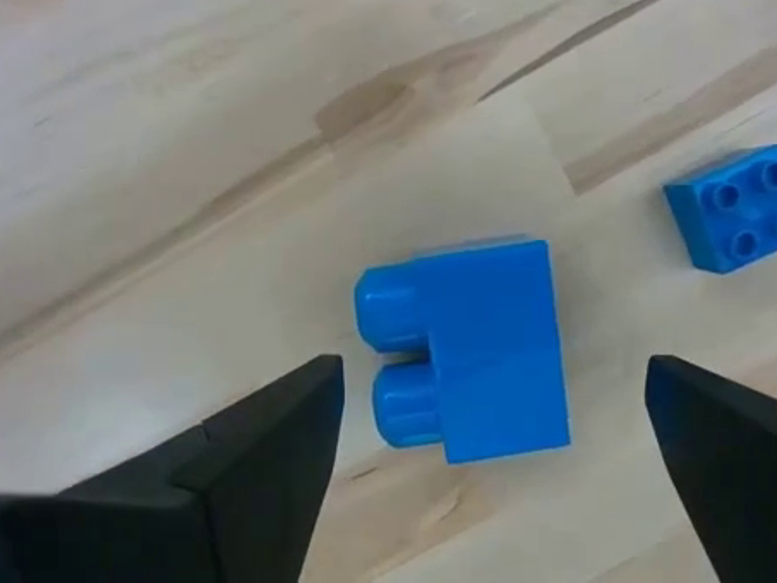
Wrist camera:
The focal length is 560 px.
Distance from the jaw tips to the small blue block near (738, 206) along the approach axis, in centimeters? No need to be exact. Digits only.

7

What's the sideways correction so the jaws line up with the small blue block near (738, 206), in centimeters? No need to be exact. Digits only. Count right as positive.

8

